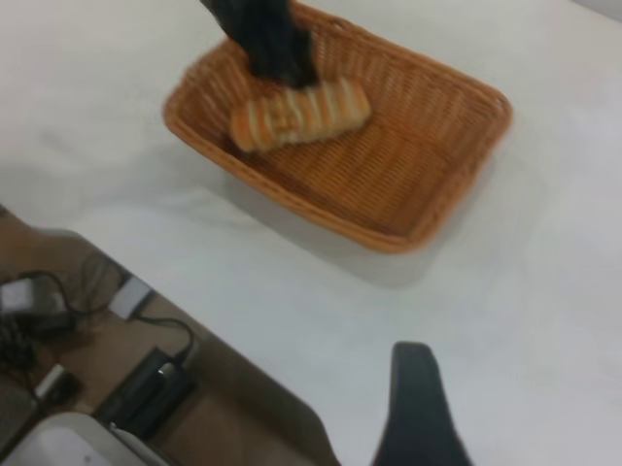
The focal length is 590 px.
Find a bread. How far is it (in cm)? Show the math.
Position in the image: (302, 111)
Opposite edges: (228, 132), (369, 100)
Apparent span = sqrt((369 - 228)^2 + (132 - 100)^2) = 145 px
True span: about 14.8 cm
Distance from the camera = focal length * true span / apparent span = 590 * 14.8 / 145 = 60.2 cm
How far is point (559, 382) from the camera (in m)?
0.524
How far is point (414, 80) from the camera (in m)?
0.588
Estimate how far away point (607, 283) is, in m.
0.559
